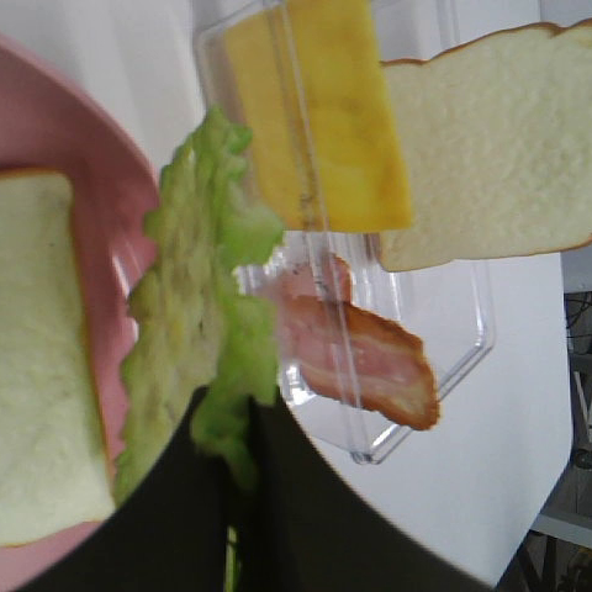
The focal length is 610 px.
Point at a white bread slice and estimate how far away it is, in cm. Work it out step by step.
Position in the image: (513, 117)
Opposite edges: (503, 32), (503, 255)
Span in pixels = 255 - 32 = 223 px
Actual span: about 10.1 cm
Depth = focal length * actual span / span in pixels = 610 * 10.1 / 223 = 27.6 cm
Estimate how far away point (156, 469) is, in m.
0.087
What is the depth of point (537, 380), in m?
0.533
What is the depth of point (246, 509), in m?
0.092
